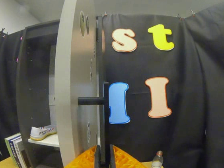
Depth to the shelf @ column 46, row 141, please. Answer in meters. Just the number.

0.456

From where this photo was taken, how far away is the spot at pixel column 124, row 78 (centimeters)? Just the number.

82.2

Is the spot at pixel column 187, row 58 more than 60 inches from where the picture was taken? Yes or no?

No

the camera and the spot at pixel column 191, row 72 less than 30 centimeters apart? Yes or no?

No

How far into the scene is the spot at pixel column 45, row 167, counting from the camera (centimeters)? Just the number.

45.7

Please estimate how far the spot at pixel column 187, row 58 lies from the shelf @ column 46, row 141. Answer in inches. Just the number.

38.5

